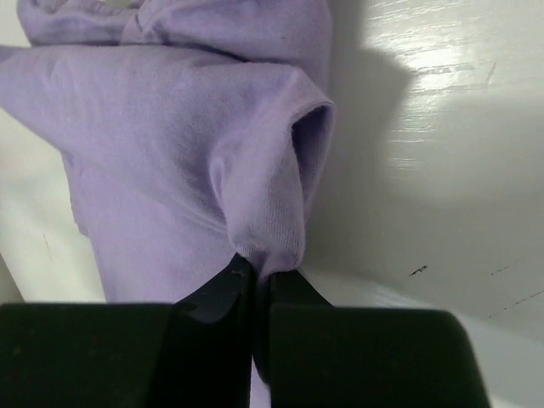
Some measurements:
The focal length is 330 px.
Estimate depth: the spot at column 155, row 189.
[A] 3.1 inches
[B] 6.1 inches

[B]

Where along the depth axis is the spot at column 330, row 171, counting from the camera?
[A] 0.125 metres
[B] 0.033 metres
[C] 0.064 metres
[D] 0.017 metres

[A]

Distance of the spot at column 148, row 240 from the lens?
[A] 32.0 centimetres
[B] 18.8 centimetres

[B]

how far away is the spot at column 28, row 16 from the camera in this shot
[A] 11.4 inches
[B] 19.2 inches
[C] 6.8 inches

[C]

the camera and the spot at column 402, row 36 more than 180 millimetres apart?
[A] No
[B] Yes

[A]

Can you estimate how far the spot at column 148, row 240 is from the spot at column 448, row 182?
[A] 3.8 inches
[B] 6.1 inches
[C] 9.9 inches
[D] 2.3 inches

[B]

